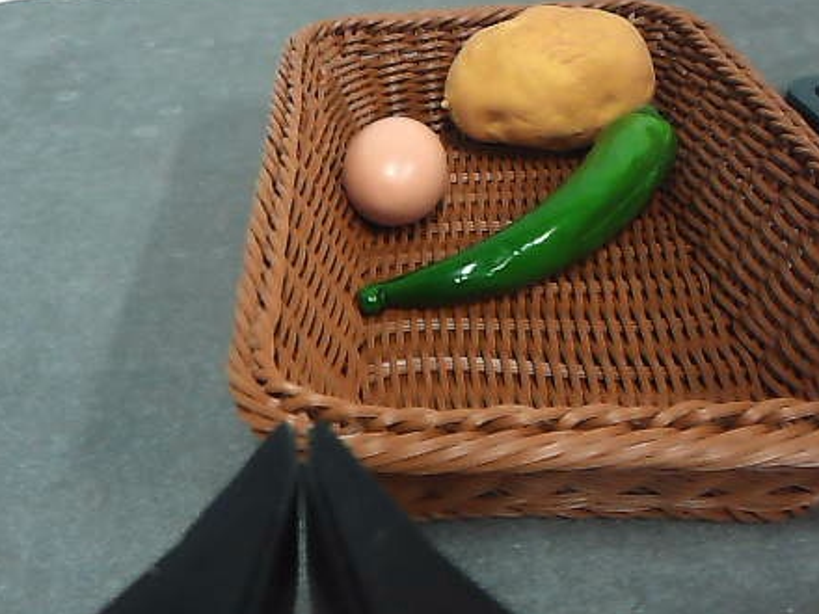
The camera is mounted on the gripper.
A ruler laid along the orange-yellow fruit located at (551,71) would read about 9.1 centimetres.
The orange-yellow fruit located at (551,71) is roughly 6.4 centimetres across.
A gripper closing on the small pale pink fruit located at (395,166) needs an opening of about 4.3 centimetres.
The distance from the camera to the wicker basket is 19.2 centimetres.
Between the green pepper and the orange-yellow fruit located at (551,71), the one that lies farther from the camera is the orange-yellow fruit.
